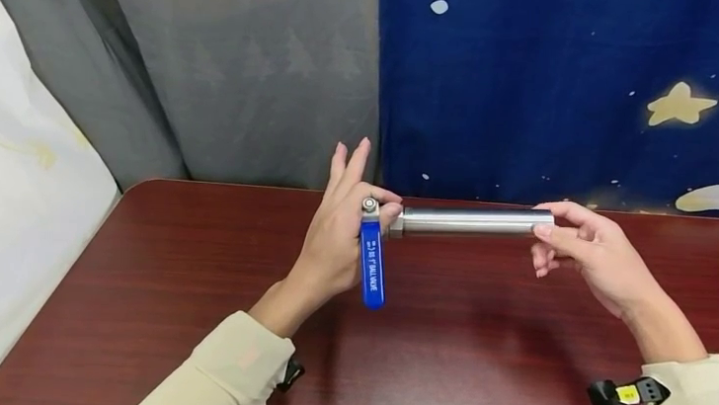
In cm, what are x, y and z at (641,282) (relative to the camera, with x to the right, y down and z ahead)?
(23.9, 7.5, 38.8)

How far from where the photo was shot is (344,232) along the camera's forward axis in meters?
0.40

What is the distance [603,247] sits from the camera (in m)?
0.39

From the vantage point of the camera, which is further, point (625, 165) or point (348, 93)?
point (625, 165)

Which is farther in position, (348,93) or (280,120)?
(280,120)

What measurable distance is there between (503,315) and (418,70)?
345mm

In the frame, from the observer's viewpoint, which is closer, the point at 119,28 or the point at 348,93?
the point at 348,93

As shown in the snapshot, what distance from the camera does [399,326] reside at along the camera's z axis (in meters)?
0.56

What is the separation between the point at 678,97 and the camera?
0.56 m

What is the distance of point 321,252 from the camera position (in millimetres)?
406

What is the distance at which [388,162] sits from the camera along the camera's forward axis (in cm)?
67.5

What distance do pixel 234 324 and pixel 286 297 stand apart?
47 mm

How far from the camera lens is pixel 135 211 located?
70.1 centimetres

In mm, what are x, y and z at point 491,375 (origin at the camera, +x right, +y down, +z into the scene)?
(148, 214, 520)

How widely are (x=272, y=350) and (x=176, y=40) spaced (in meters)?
0.44

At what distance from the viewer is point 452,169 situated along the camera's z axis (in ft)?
2.22

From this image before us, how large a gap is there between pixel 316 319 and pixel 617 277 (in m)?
0.33

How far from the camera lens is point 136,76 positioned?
0.67 meters

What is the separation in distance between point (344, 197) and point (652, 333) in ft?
0.95

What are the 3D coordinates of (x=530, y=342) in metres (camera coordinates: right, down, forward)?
(0.200, 0.182, 0.543)

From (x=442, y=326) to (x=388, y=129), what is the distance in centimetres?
28.9
